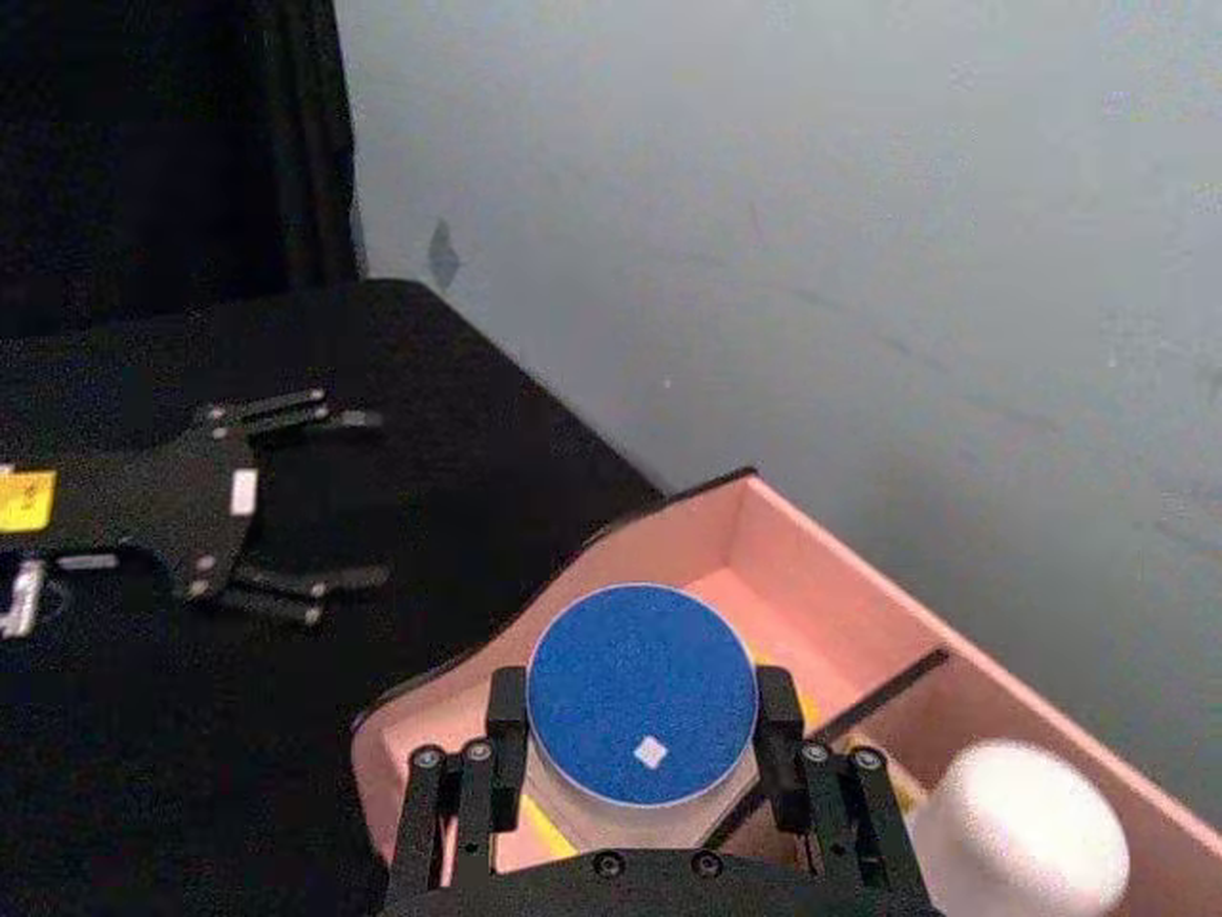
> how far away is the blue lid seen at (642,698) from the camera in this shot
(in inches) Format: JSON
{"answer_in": 6.0}
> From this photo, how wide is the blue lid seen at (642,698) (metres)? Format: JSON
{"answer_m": 0.046}
